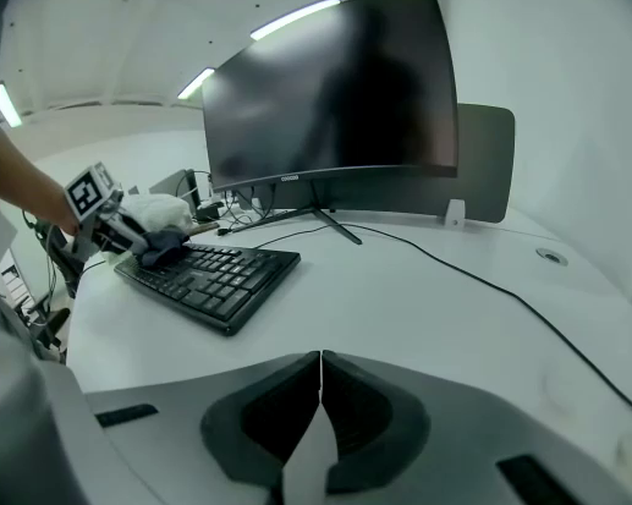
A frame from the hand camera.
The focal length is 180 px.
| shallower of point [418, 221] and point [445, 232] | Point [445, 232] |
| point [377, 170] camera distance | 29 cm |
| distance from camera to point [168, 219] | 49 cm |
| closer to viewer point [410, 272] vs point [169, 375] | Point [169, 375] |
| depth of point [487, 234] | 29 cm |
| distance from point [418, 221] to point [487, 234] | 15 cm |
